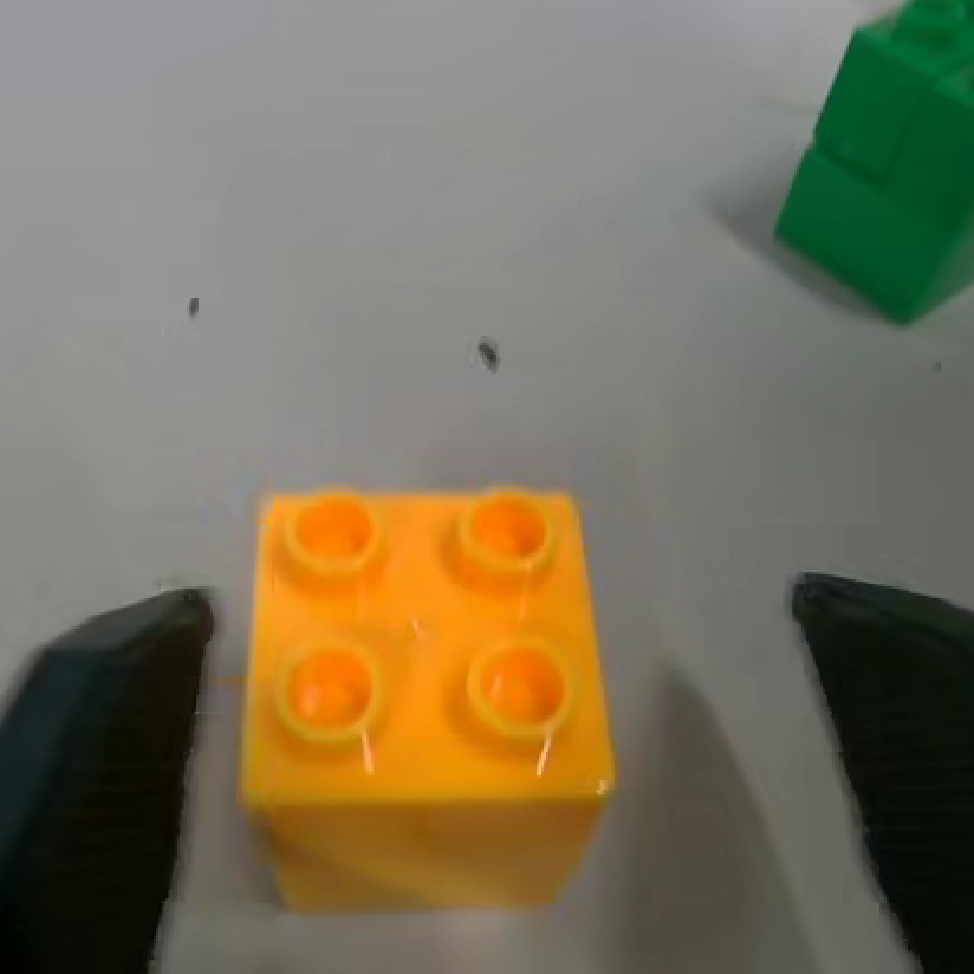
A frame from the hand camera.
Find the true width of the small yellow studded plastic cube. 3.3 cm
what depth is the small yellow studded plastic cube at 8.5 cm
